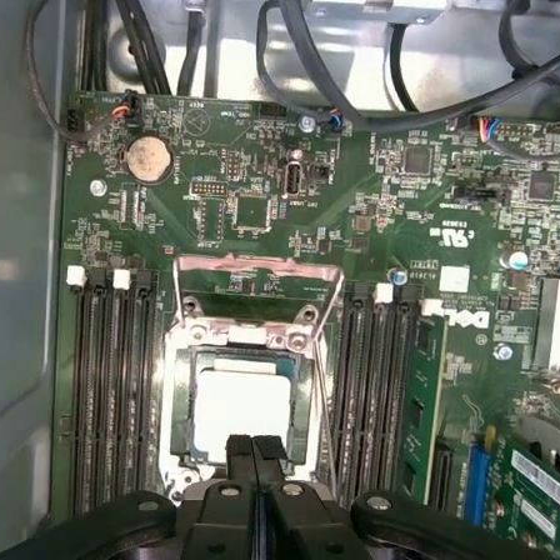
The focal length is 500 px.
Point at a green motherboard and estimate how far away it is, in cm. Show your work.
Location: (428, 213)
Opposite edges: (338, 120), (338, 494)
Size in pixels = 494 − 120 = 374 px
Actual size ≈ 17.5 cm
Distance from the camera = focal length × actual size / size in pixels = 500 × 17.5 / 374 = 23.4 cm
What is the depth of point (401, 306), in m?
0.22
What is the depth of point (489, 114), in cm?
23.3
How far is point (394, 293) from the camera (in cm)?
22.1
